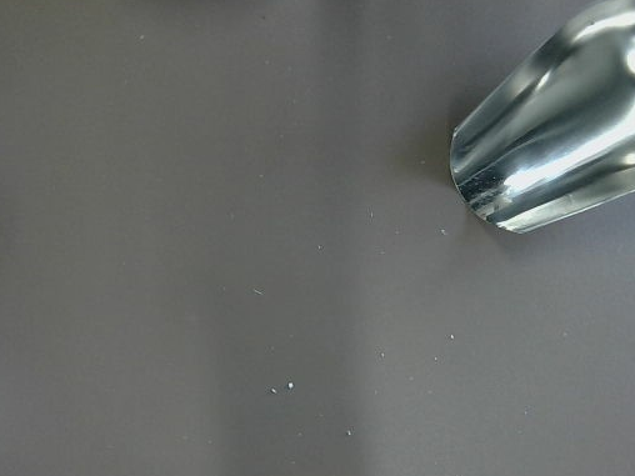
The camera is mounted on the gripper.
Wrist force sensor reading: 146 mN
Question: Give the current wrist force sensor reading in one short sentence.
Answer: The wrist force sensor reads 146 mN.

Question: which is deeper the spot at (118, 199) or the spot at (591, 174)
Answer: I think the spot at (118, 199).

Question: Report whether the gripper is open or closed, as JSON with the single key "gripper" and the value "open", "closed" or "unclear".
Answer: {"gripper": "unclear"}

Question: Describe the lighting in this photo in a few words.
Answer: Dim, with soft shadows and bright glints

Question: Estimate the distance from the camera to the spot at (141, 108). Measure in metres.
Answer: Close to 0.369 m.

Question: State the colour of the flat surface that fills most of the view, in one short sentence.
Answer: The surface is dark grey.

